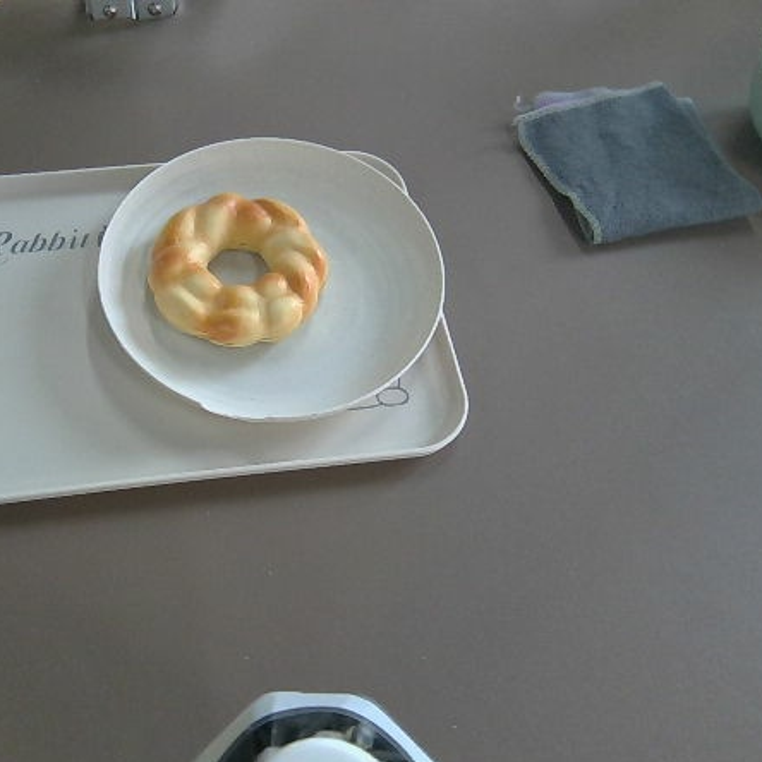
### Does the round white plate at <373, 325> measure less than 0.4 m from side to side? Yes or no?
Yes

### What's the depth to the round white plate at <373, 325> in metres? Leave out the unit.
0.473

### How far would I have to move to get from the round white plate at <373, 325> to the cream-white rectangular tray at <26, 404> in a straight line in metres? Leave out the unit.
0.204

